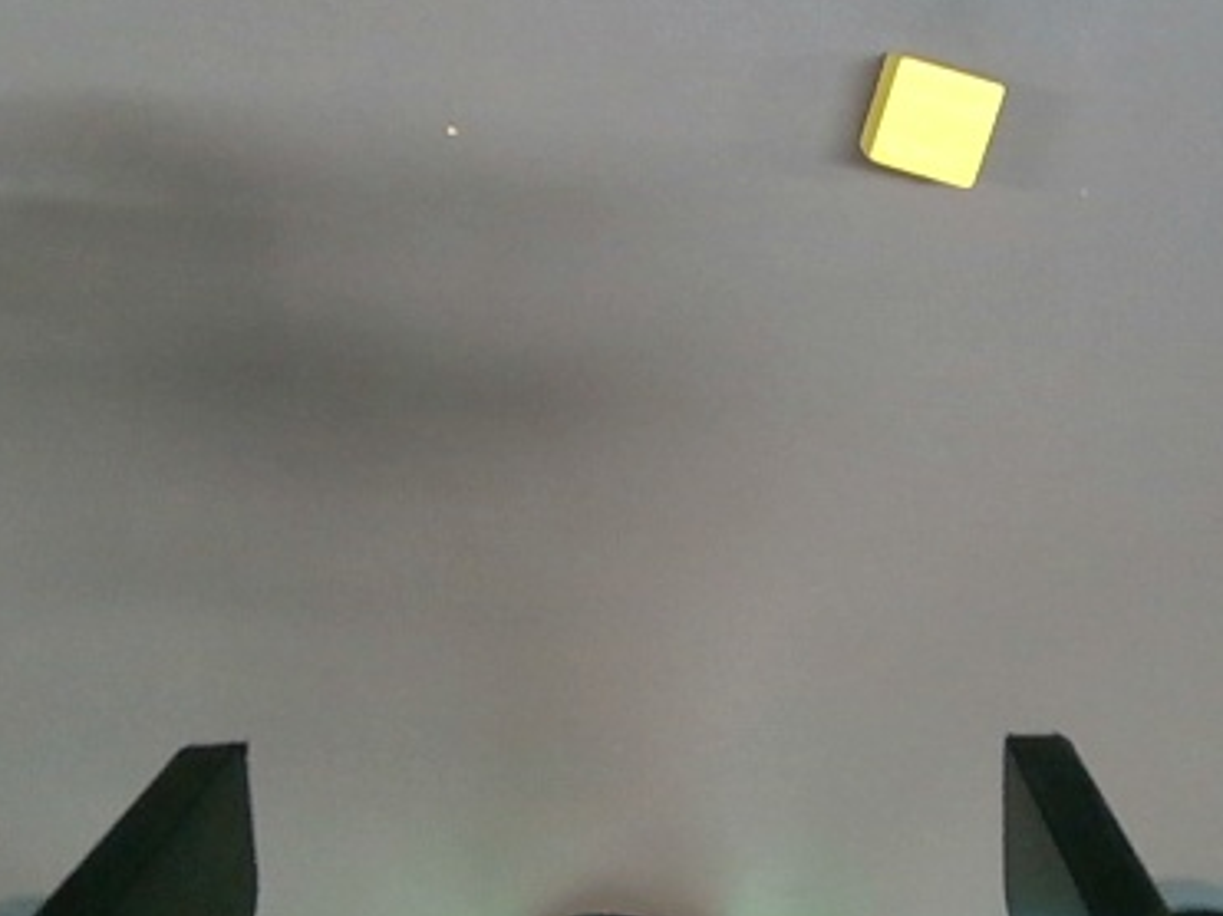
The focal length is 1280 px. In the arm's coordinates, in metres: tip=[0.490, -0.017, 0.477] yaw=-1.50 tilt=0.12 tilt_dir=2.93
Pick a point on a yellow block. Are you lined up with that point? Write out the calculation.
Yellow block: at (937, 113)
Spot straight below the gripper: (712, 199)
Gap right in the image ≈ 0.103 m
Gap up in the image ≈ 0.046 m
Image right, in the arm's axes = (cos(yaw), sin(yaw)) = (cos(-1.50), sin(-1.50)) = (0.071, -0.997)
Image up, in the arm's axes = (-sin(yaw), cos(yaw)) = (0.997, 0.071)
Move = gap right · image right + gap up · image up = 0.103 · (0.071, -0.997) + 0.046 · (0.997, 0.071) = (0.053, -0.099) m
Goal = tip + move = (0.490, -0.017) + (0.053, -0.099) = (0.543, -0.116) m
Distance to move = √(0.053² + (-0.099)²) = 0.112 m
Lined up (within 0.02 m)? 0.112 ≥ 0.02, so no
